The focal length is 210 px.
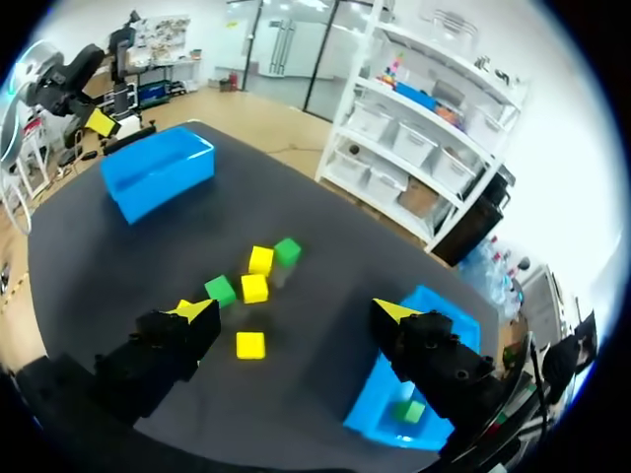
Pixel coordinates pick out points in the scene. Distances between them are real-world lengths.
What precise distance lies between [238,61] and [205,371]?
4.60 metres

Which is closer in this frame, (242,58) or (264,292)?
(264,292)

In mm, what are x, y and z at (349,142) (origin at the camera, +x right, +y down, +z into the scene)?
(333, -644, 1403)

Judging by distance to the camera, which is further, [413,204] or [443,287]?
[413,204]

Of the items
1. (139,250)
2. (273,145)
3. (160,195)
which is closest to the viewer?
(139,250)

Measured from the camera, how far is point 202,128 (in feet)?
1.85

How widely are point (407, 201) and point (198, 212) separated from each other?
1.56 meters

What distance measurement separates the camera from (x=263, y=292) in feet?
0.83

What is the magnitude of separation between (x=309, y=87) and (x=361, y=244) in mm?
3396

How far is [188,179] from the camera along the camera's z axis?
35.6cm

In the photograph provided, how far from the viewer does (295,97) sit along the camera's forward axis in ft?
9.97

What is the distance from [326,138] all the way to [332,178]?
1.05 meters

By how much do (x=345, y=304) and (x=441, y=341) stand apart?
24.8 cm

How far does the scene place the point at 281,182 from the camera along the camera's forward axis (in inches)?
17.96

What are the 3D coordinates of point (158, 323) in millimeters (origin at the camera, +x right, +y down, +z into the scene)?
(-57, 37, 61)

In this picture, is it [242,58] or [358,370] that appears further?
[242,58]

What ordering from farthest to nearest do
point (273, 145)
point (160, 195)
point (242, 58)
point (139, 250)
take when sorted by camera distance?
point (242, 58) > point (273, 145) > point (160, 195) > point (139, 250)

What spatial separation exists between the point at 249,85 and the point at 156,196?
13.230ft

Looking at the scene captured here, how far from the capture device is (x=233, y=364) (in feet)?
0.68

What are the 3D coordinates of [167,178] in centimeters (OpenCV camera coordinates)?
(-24.4, -9.3, 30.8)

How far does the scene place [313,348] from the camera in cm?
24.4

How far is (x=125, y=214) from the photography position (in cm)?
26.4

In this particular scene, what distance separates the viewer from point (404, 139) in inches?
45.41
